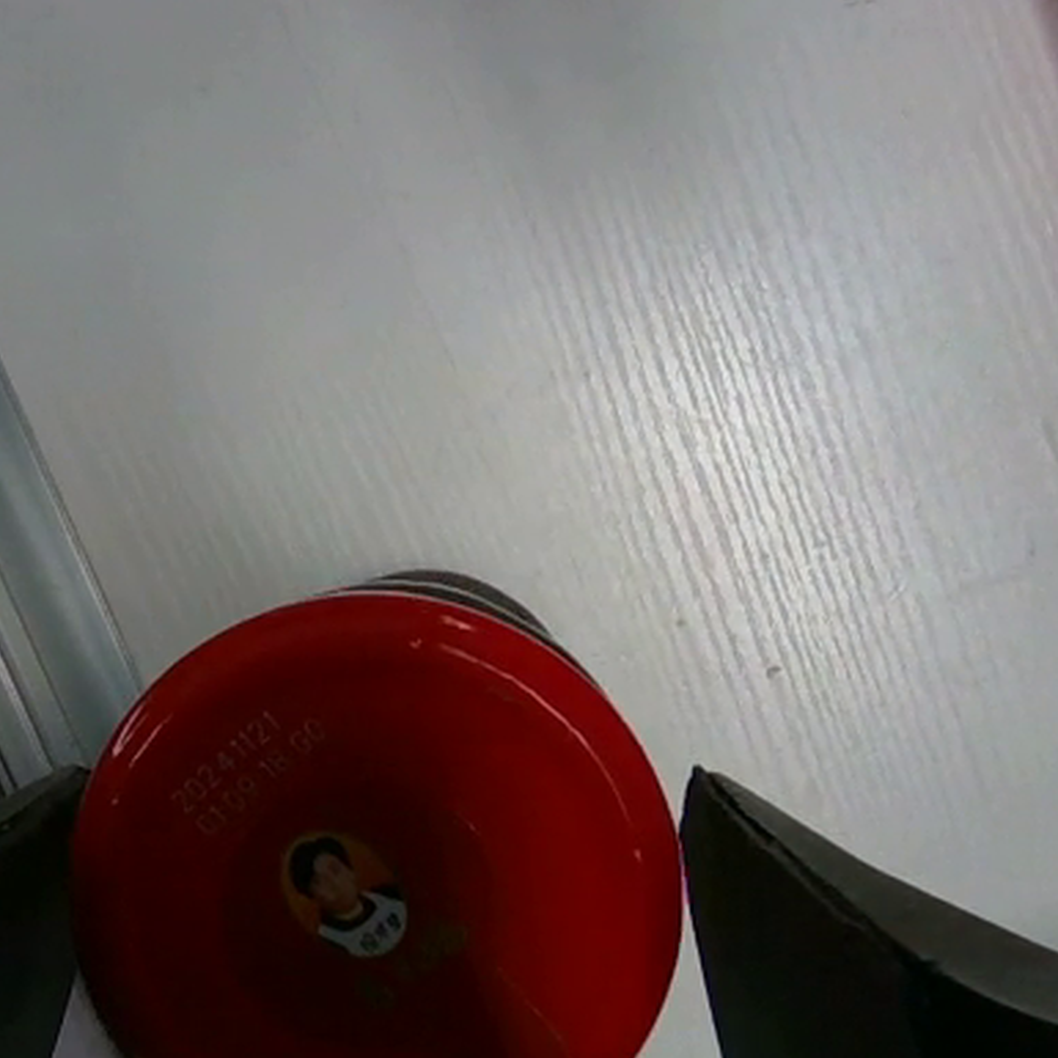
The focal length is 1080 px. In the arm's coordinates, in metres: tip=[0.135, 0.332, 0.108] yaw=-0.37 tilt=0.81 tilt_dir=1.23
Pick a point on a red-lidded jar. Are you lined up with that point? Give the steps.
Red-lidded jar: at (377, 916)
Where the gripper would land if lowered straight down: (392, 792)
Gap right in the image ≈ 0.001 m
Gap up in the image ≈ -0.007 m
Image right, in the arm's axes = (cos(yaw), sin(yaw)) = (cos(-0.37), sin(-0.37)) = (0.932, -0.362)
Image up, in the arm's axes = (-sin(yaw), cos(yaw)) = (0.362, 0.932)
Move = gap right * image right + gap up * image up = 0.001 * (0.932, -0.362) + (-0.007) * (0.362, 0.932) = (-0.002, -0.007) m
Goal = tip + move = (0.135, 0.332) + (-0.002, -0.007) = (0.133, 0.325) m
Distance to move = sqrt((-0.002)^2 + (-0.007)^2) = 0.007 m
Lined up (within 0.02 m)? 0.007 < 0.02, so yes
